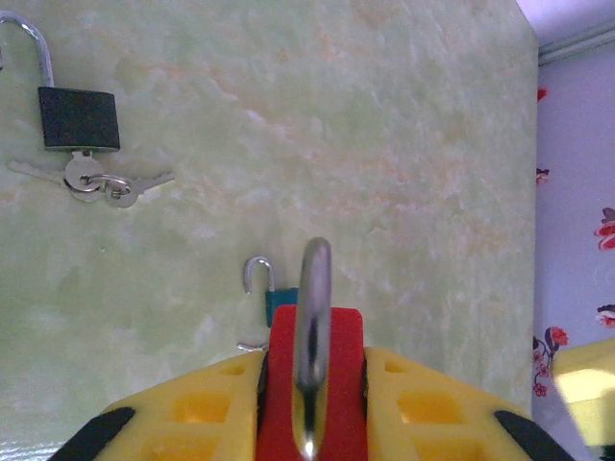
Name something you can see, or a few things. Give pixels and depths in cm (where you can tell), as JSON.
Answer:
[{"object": "small teal padlock", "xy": [280, 301]}, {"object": "black padlock", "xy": [80, 117], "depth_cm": 17.7}, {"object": "red padlock", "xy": [341, 385], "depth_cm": 7.5}, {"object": "green table", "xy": [404, 144], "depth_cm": 38.4}, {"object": "silver shackle", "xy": [314, 307], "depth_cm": 6.7}]

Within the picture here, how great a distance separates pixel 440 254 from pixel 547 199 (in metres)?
0.403

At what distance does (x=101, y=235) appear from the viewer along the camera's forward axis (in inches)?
7.54

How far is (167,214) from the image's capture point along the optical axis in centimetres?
21.5

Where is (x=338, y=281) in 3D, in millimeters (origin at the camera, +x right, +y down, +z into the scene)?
(25, 42, 307)

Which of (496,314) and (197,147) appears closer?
(197,147)

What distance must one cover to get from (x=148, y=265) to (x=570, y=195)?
28.33 inches

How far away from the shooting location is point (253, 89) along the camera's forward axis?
0.261 metres

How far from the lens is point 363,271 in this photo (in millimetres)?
328

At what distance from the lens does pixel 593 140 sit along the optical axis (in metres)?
0.656

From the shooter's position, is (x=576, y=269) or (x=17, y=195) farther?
(x=576, y=269)

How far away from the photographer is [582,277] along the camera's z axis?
619 mm

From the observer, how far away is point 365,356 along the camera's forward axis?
0.278 ft

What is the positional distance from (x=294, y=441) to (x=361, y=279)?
26.3 centimetres

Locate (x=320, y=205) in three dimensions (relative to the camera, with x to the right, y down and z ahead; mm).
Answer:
(10, -20, 298)

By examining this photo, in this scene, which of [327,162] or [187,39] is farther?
[327,162]

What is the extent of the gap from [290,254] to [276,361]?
0.194 metres

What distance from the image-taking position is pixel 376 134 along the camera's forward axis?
13.87 inches
